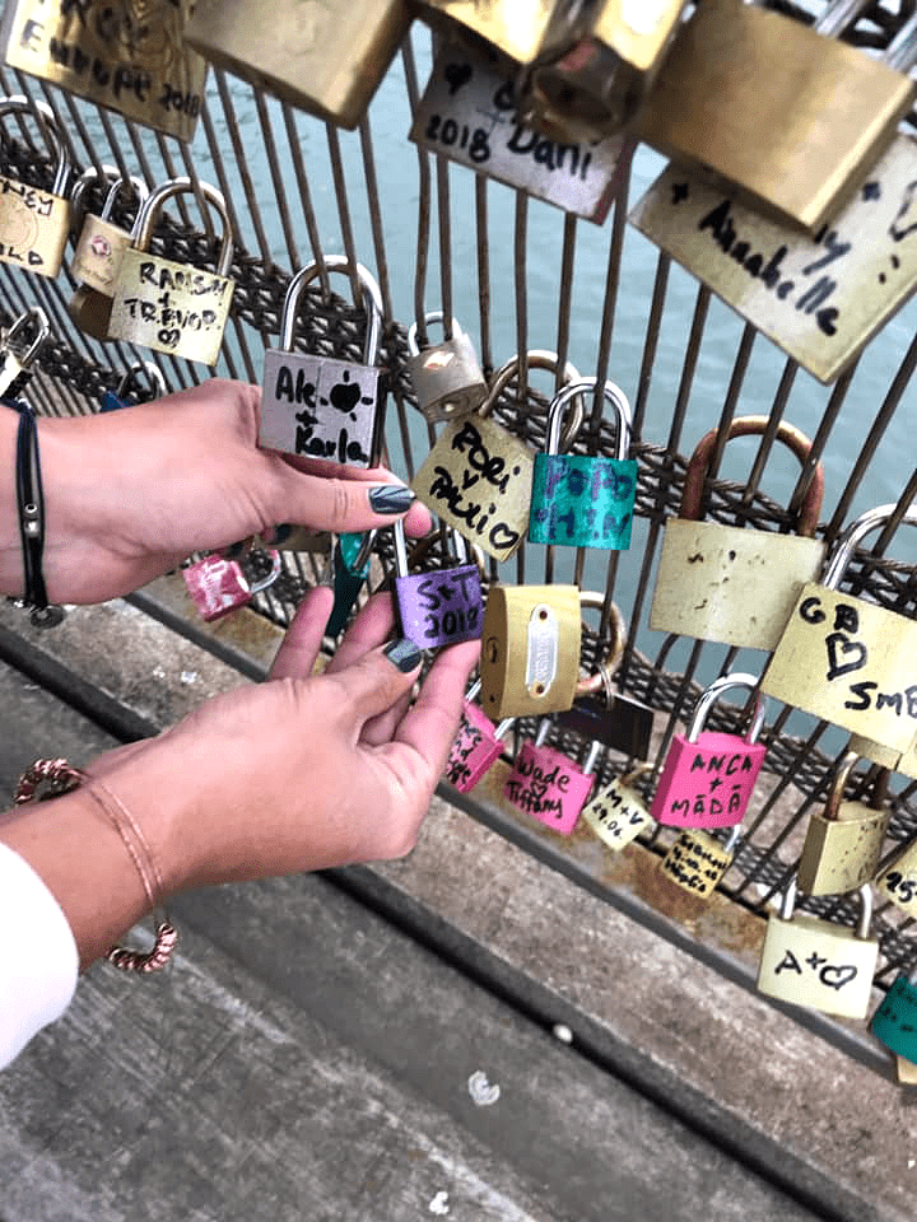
Prompt: Roughly how far is the brass padlock at (734, 559) from the teal padlock at (585, 483) in the actual scene? Give it in inches.
Response: 2

Prompt: Roughly how far is the pink padlock at (711, 766) from the silver padlock at (325, 387) in the actual scene? Give it in inches.
Response: 8

Prompt: how long the teal padlock at (585, 483) in real life
Give it in inches.
Response: 2

